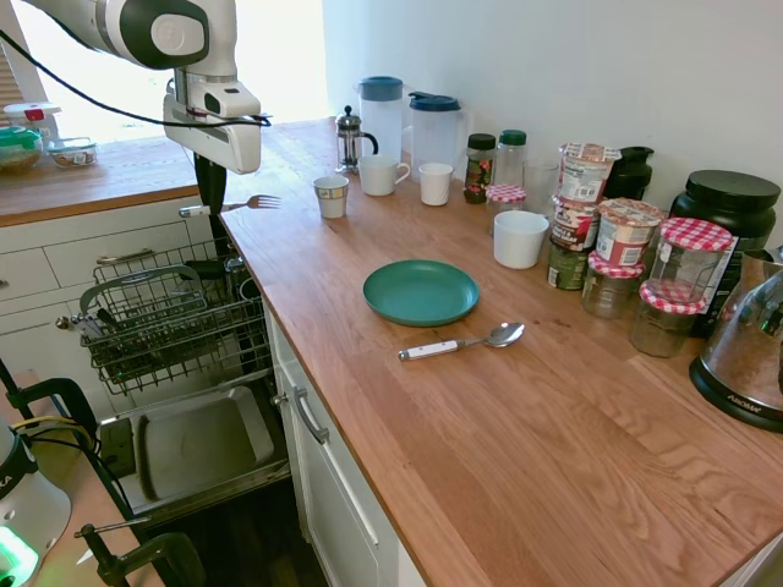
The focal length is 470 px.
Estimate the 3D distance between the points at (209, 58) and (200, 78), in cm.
3.1
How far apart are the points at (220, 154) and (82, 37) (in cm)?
20.9
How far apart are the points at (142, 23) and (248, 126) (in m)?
0.17
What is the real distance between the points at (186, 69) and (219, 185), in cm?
17.3
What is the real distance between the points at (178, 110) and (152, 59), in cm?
16.7
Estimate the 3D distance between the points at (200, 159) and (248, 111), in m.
0.14
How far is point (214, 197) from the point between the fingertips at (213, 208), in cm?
3.1
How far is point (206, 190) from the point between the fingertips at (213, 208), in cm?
3.4
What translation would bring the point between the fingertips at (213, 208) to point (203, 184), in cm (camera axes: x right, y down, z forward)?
-0.6, -3.5, -2.7
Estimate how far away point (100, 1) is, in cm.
54.8
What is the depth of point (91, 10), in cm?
56.0
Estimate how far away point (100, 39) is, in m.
0.58
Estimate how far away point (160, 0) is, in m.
0.55
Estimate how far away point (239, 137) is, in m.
0.66
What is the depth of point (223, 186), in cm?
77.0
